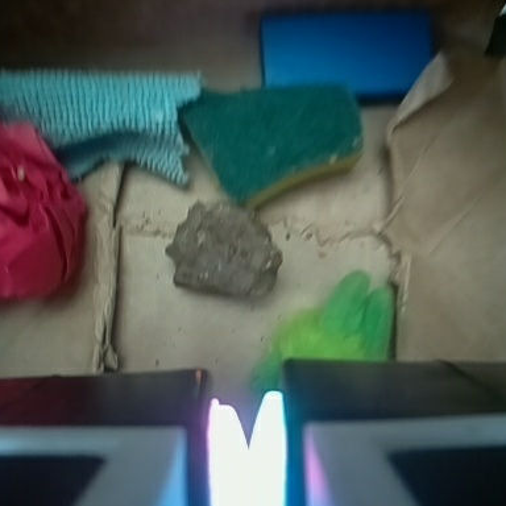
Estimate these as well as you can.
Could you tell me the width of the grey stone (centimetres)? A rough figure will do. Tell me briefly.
4cm
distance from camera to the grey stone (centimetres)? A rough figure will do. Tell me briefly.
Maybe 15cm.
